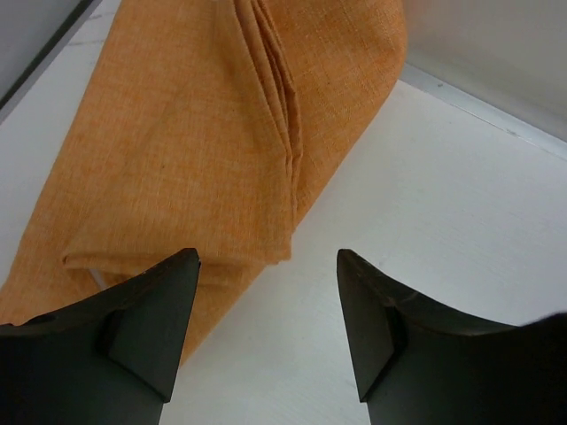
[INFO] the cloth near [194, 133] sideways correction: 7 centimetres left.
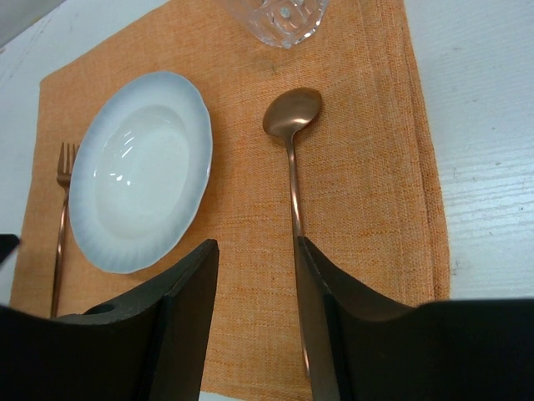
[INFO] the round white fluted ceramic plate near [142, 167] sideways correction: 12 centimetres left.
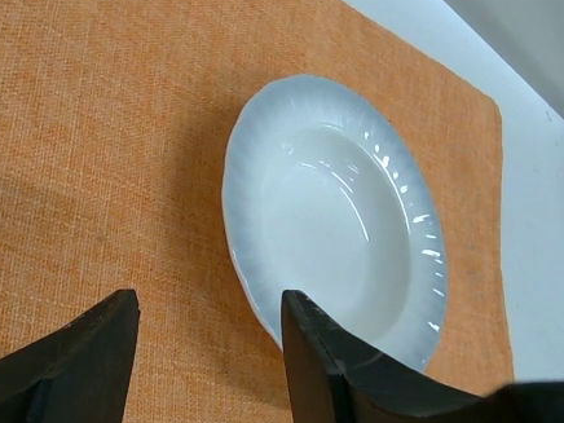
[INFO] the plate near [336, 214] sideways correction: 7 centimetres right.
